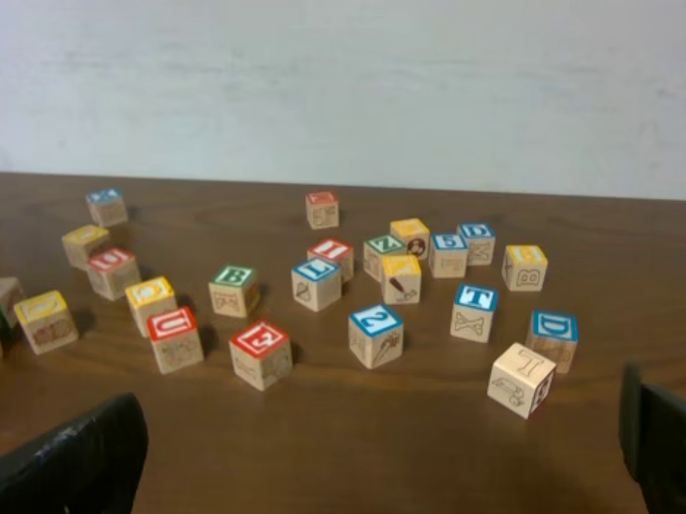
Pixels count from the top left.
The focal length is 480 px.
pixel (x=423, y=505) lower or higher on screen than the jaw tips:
lower
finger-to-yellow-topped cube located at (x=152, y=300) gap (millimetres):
307
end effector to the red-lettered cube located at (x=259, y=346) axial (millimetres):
189
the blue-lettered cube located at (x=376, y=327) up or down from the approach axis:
down
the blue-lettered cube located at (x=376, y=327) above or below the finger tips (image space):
above
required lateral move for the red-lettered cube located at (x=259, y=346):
left
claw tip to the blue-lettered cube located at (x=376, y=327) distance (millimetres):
236
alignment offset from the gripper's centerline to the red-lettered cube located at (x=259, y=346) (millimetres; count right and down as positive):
[-79, 110]
